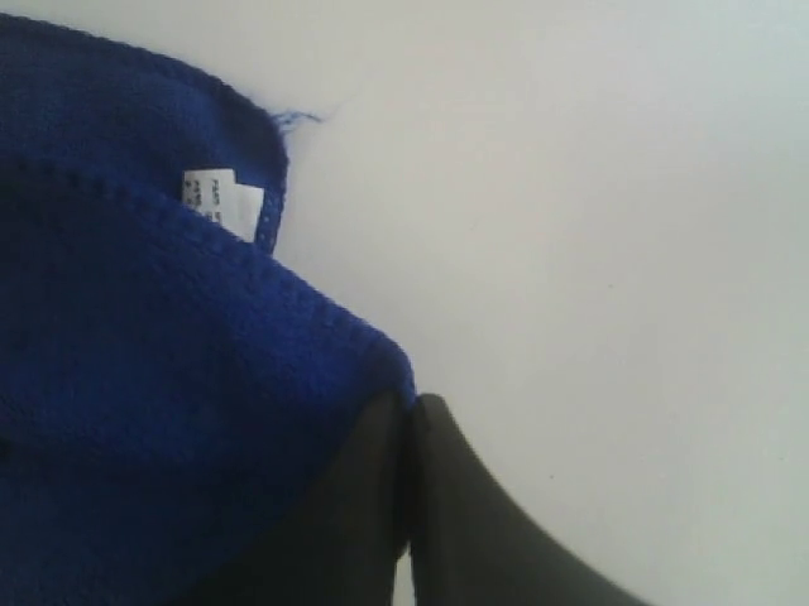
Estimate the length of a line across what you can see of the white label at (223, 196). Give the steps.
Actual size ≈ 2.1 cm
Edges: (184, 173), (258, 217)
Size in the image = √((258 − 184)² + (217 − 173)²) = 86 px
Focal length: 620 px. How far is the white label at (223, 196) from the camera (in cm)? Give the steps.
Depth = focal length × actual size ÷ size in the image = 620 × 2.1 ÷ 86 = 15.1 cm
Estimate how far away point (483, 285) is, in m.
0.183
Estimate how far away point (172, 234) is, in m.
0.143
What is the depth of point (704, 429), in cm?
19.5
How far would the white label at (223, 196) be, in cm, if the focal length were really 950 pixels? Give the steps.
Depth = focal length × actual size ÷ size in the image = 950 × 2.1 ÷ 86 = 23.2 cm
